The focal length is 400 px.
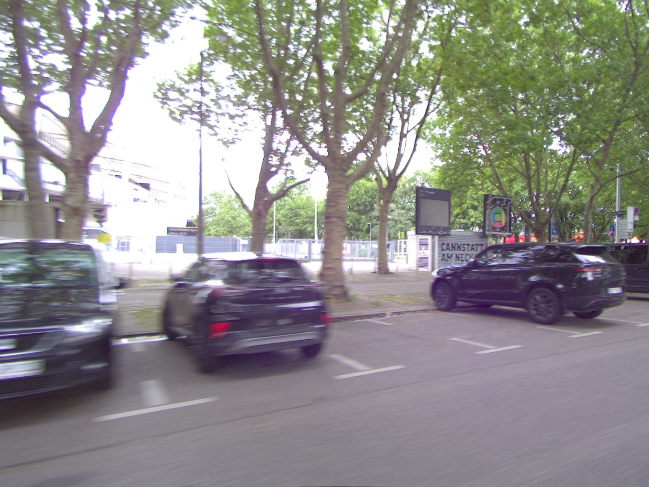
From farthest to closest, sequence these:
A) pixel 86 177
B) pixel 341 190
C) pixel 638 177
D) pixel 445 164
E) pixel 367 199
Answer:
pixel 367 199 > pixel 638 177 > pixel 445 164 > pixel 86 177 > pixel 341 190

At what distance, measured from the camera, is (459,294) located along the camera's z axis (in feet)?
34.9

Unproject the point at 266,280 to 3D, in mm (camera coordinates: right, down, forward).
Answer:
(-725, 451, 5086)

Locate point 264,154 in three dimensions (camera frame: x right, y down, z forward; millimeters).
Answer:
(-2663, -3788, 17969)

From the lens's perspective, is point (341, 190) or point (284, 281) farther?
point (341, 190)

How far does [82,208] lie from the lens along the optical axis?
1481 cm

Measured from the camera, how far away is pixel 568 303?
820cm

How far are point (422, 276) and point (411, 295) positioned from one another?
6.80 m

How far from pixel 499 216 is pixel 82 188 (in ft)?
80.4

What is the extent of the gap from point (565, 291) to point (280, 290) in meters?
6.48

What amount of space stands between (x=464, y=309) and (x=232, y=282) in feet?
25.1

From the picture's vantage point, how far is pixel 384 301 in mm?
11475

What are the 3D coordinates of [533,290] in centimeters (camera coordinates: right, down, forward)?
(468, 101, 872)

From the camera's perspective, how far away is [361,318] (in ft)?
30.4

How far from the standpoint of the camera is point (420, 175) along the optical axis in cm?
6253

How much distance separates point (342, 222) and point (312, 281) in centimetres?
649

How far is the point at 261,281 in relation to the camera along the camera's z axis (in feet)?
16.6

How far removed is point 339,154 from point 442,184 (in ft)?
68.7

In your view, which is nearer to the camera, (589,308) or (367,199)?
(589,308)

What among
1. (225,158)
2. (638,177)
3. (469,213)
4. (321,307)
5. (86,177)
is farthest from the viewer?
(469,213)

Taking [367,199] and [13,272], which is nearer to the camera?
[13,272]

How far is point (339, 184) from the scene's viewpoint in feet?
38.4

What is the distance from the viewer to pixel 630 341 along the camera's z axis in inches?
255
